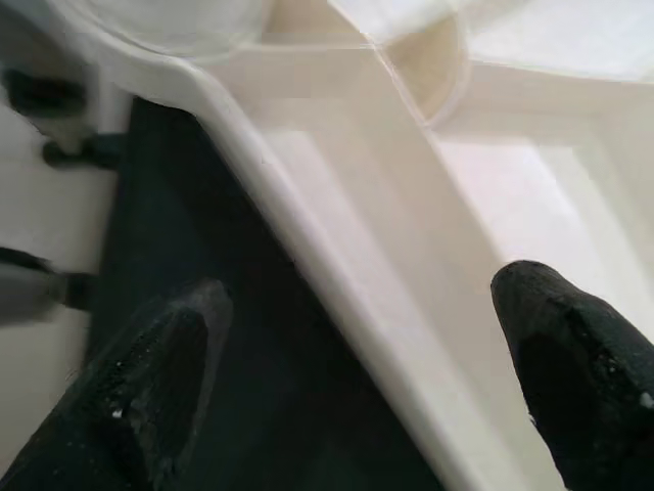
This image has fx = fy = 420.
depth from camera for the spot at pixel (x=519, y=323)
Around 8.6 centimetres
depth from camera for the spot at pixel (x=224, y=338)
Around 9.7 centimetres
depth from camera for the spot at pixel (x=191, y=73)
Around 12.8 centimetres
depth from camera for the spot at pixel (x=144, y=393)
Around 6.3 centimetres
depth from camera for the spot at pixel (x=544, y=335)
Around 7.6 centimetres
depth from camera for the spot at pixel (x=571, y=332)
Around 6.9 centimetres
